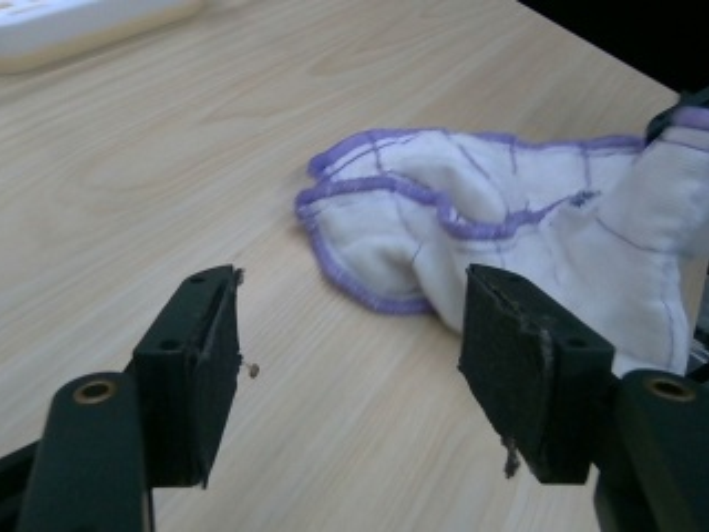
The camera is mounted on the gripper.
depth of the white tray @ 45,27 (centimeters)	22
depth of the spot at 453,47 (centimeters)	37
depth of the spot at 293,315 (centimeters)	19
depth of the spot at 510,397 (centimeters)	8
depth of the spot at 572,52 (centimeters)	43
